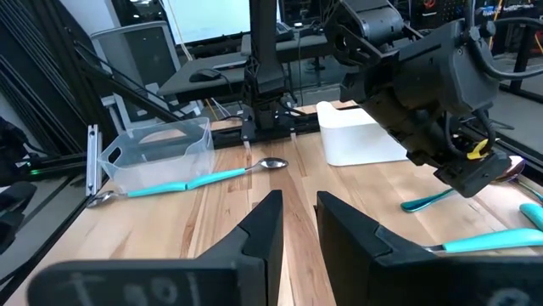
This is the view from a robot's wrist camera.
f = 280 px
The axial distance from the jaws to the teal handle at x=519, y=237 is 15.1 cm.
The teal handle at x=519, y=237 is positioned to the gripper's right.
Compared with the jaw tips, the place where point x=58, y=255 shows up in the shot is lower.
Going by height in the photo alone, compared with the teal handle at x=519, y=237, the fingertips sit higher.
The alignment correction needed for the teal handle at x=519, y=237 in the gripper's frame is 25.5 cm to the right and 13.6 cm down.
